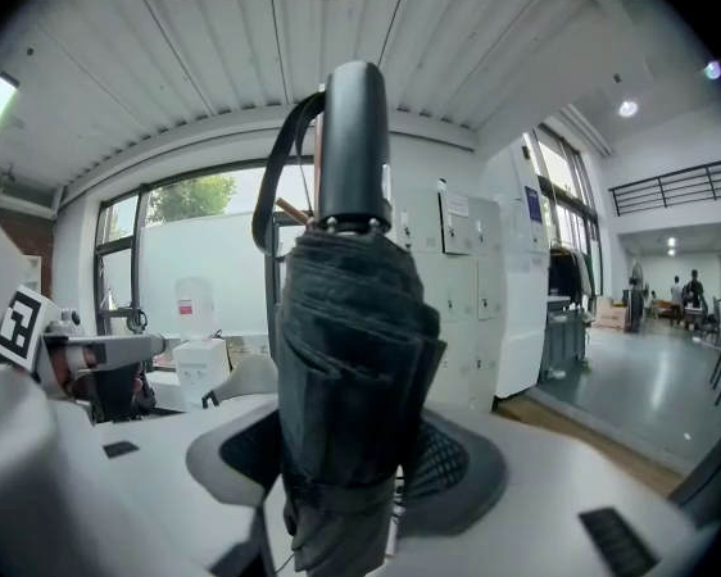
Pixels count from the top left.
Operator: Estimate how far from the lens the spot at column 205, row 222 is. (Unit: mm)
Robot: approx. 1564 millimeters
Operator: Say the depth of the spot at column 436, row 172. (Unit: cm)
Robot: approx. 172.9 centimeters
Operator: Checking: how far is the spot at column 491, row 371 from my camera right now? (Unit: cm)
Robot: approx. 131.3 centimeters
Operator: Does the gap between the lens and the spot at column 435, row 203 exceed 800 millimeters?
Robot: yes
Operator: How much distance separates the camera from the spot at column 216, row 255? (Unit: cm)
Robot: approx. 158.9 centimeters
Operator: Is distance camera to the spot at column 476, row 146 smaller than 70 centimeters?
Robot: no
